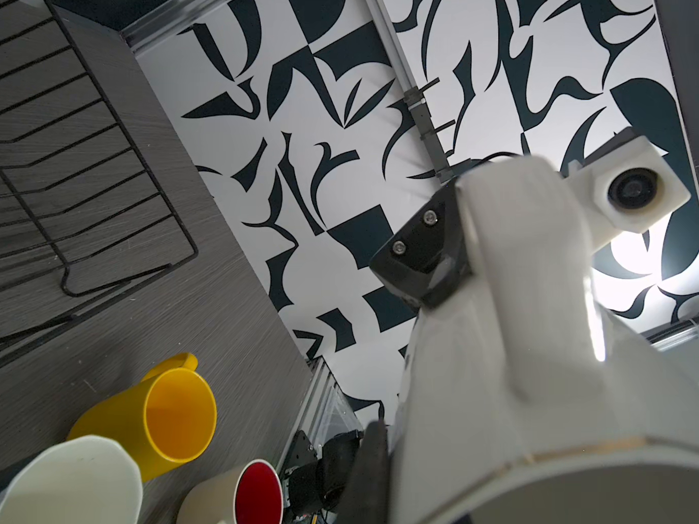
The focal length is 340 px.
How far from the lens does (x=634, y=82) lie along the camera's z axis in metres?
0.588

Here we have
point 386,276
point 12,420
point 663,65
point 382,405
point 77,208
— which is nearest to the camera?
point 386,276

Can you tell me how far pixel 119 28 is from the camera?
0.678 meters

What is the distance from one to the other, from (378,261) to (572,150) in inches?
27.04

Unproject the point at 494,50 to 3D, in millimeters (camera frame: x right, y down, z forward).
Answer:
(285, -390, 620)

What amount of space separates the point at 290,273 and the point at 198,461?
41.1 centimetres

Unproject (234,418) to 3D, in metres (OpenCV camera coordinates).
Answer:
(-0.166, 0.218, 0.548)

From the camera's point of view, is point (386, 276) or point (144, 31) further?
point (144, 31)

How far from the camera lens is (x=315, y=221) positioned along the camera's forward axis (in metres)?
0.775

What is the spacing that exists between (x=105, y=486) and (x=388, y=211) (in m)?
0.589

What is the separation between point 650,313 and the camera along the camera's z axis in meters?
0.701

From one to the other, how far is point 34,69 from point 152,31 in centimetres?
28.6

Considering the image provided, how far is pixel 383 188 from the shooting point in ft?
2.393

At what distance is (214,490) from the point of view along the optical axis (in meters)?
0.415

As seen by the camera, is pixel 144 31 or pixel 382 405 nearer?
pixel 144 31

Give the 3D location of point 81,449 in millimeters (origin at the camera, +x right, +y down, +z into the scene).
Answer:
(-179, 119, 267)

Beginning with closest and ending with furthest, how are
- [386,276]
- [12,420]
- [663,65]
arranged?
[386,276]
[12,420]
[663,65]

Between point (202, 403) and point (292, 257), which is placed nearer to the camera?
point (202, 403)

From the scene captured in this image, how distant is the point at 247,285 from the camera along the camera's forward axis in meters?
0.712

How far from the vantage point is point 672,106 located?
23.08 inches

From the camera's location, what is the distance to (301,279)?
0.819 meters

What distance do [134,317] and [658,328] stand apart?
1020 mm

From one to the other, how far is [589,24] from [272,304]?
82.6 cm
